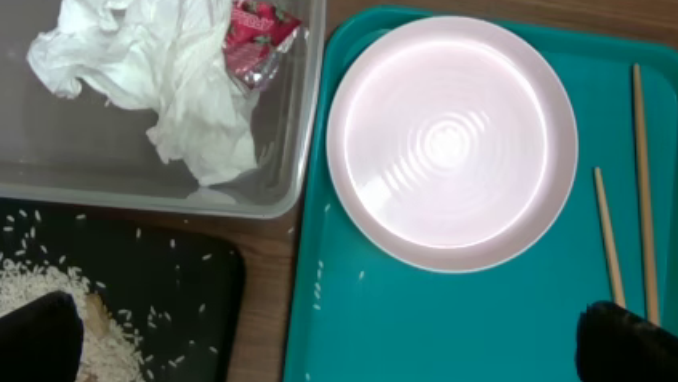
### Tell me the sideways offset of the white napkin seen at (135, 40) relative to the end effector. Give it in meters.
0.130 m left

### How far forward is the chopstick seen at (598, 182), measured from the fingertips along where the gripper points? Give it in meters.
0.277 m

### Compute the displacement from the fingertips to the teal tray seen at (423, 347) in the end-effector frame. Give it in meters.
0.069 m right, 0.238 m down, 0.208 m forward

